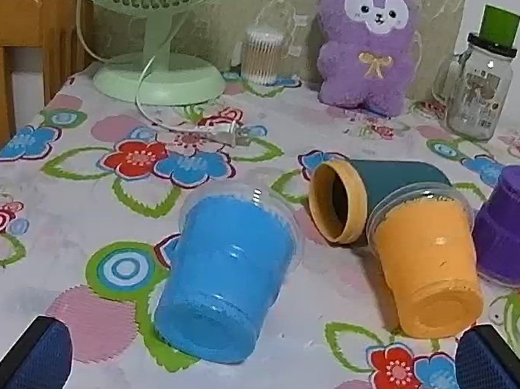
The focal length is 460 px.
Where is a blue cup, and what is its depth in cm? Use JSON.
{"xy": [223, 273], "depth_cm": 22.3}
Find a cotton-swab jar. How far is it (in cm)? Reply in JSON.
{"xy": [261, 55], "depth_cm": 63.2}
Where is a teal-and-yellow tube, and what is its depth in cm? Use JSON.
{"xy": [362, 194], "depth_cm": 31.8}
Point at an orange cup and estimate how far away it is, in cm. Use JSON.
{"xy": [434, 262], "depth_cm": 25.6}
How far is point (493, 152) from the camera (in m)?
0.570
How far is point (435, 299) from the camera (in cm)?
24.7
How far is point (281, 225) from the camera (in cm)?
25.3
